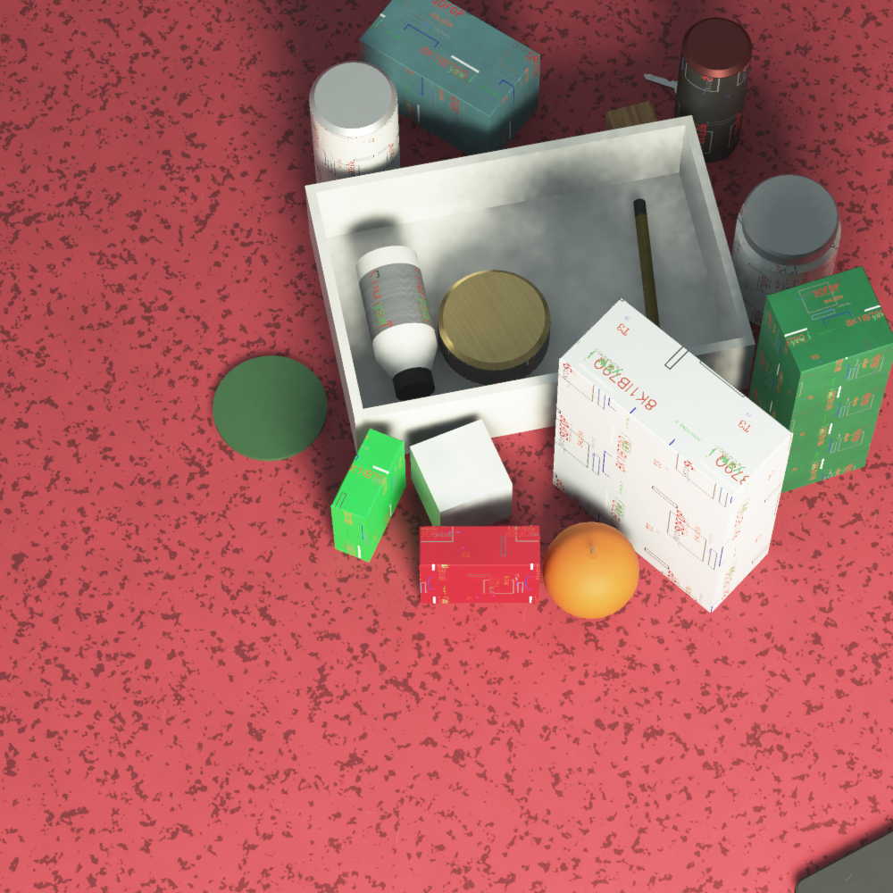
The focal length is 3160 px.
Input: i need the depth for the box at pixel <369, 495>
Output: Approximately 7.4 ft.
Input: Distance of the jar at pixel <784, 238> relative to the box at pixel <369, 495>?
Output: My estimate is 1.2 ft.
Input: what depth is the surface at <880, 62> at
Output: Around 8.2 ft.
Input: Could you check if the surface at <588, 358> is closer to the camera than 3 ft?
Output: No
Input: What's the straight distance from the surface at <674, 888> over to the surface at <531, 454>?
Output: Roughly 1.2 ft.
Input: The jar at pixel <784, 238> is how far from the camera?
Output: Depth: 7.6 ft.
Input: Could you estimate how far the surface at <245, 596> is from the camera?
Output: Estimated at 7.6 ft.
